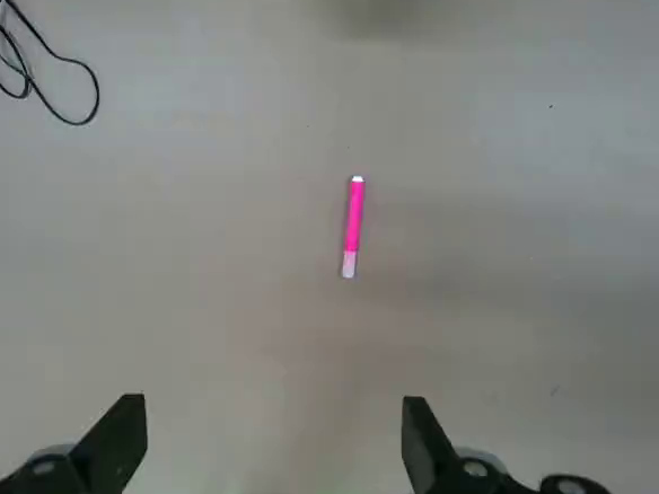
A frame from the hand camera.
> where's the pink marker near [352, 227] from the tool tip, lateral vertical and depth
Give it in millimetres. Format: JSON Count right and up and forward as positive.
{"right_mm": 69, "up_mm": 42, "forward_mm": 419}
